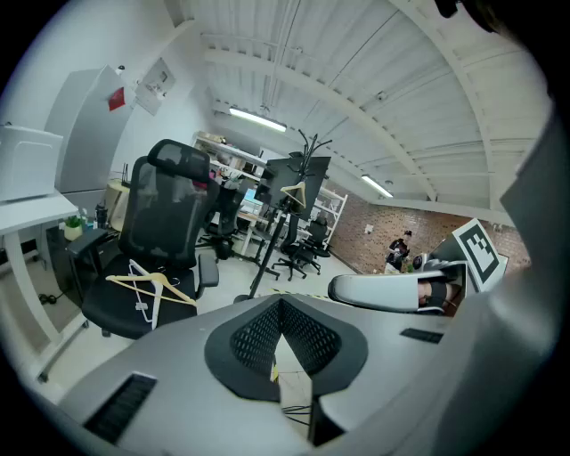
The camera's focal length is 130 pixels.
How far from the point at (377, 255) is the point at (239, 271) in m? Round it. 4.0 m
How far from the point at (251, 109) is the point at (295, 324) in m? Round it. 3.7 m
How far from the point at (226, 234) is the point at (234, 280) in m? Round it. 0.6 m
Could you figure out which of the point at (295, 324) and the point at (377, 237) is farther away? The point at (377, 237)
